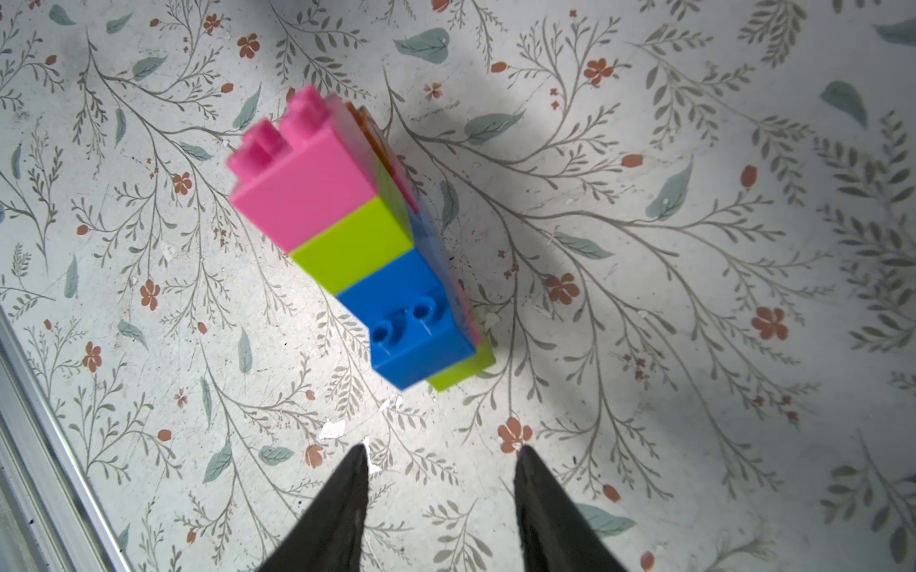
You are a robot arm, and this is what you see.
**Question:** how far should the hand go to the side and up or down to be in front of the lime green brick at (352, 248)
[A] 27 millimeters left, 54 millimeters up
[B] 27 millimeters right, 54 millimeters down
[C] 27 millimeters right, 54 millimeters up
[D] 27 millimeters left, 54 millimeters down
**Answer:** A

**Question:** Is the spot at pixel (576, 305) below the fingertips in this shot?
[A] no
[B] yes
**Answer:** A

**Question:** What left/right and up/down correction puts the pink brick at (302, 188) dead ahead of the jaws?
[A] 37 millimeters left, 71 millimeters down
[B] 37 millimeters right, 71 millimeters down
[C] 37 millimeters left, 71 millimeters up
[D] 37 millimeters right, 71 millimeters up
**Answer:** C

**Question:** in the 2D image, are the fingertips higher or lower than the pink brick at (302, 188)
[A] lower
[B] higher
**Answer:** A

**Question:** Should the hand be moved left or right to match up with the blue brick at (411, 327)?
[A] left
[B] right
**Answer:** A

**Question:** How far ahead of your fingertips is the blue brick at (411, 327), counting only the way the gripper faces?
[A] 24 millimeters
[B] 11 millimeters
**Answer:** A

